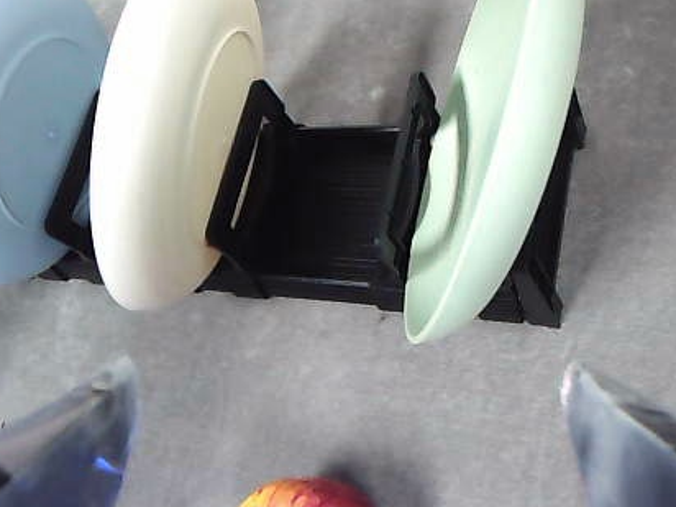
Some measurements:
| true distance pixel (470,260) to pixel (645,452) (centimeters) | 15.7 |
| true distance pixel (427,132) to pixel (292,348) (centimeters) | 14.9 |
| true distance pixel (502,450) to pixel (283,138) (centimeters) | 23.3 |
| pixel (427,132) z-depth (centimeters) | 41.3 |
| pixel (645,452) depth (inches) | 4.1 |
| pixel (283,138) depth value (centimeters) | 47.3 |
